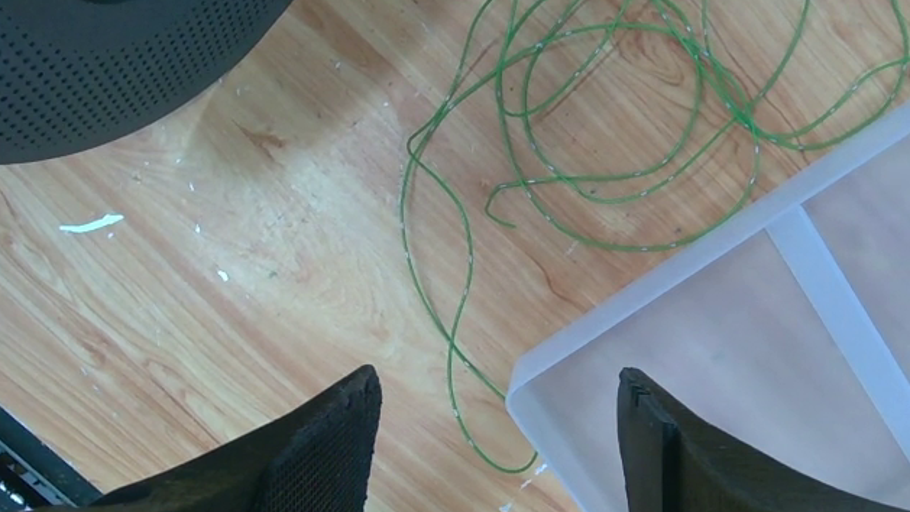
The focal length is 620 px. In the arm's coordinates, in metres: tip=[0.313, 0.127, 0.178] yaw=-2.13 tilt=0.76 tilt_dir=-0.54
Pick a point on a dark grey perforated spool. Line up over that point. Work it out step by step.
Dark grey perforated spool: pixel (73, 44)
Where the gripper would land: (518, 306)
Gap right in the image ~ -0.146 m
Gap up in the image ~ 0.097 m
Image right, in the arm's axes = (cos(yaw), sin(yaw)) = (cos(-2.13), sin(-2.13)) = (-0.531, -0.848)
Image up, in the arm's axes = (-sin(yaw), cos(yaw)) = (0.848, -0.531)
Move = gap right * image right + gap up * image up = -0.146 * (-0.531, -0.848) + 0.097 * (0.848, -0.531) = (0.160, 0.072) m
New position = tip + move = (0.313, 0.127) + (0.160, 0.072) = (0.473, 0.199) m
Length of the move = sqrt(0.160**2 + 0.072**2) = 0.175 m
Lined up before the move (within 0.02 m)? 0.175 >= 0.02, so no
